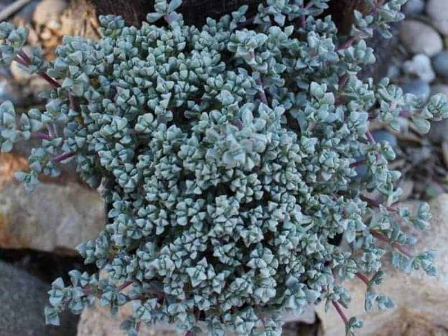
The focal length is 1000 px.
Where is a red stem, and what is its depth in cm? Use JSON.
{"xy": [392, 244], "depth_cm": 78.9}
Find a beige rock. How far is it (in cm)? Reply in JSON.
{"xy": [420, 38], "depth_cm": 106.3}
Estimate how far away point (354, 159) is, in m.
0.800
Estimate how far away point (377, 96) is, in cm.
81.4
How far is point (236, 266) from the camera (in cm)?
77.0
